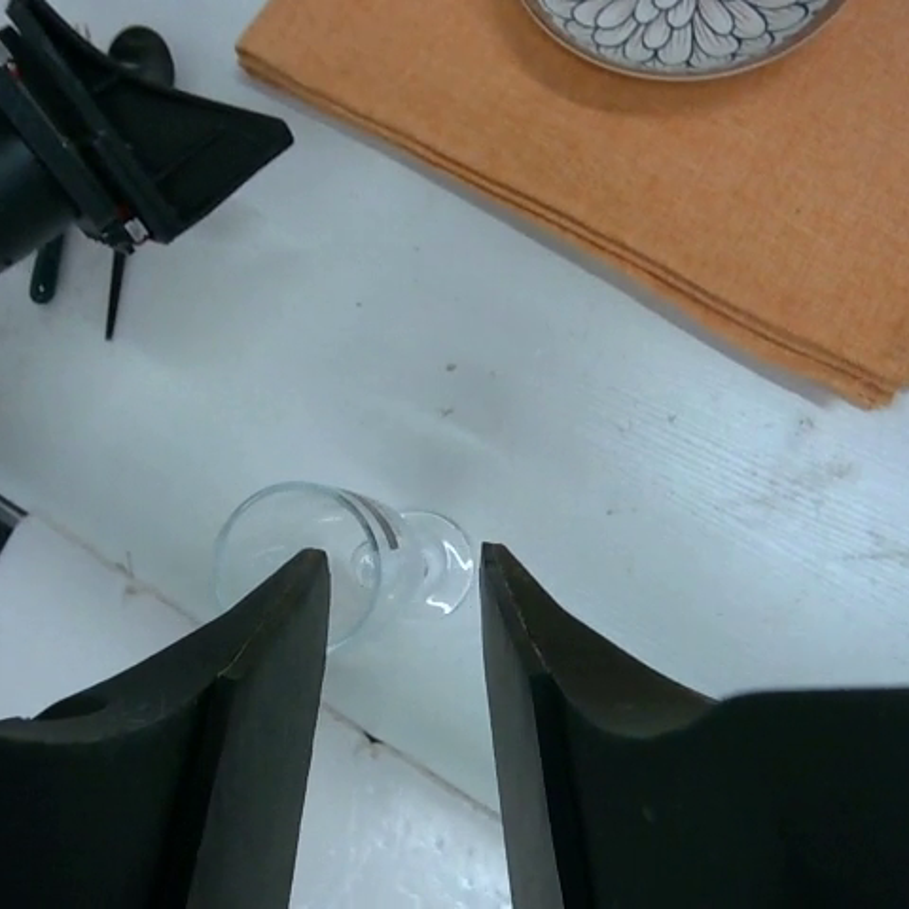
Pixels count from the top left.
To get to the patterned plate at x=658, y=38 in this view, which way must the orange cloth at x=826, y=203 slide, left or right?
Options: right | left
left
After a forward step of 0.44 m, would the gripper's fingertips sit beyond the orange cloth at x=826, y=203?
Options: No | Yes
Yes
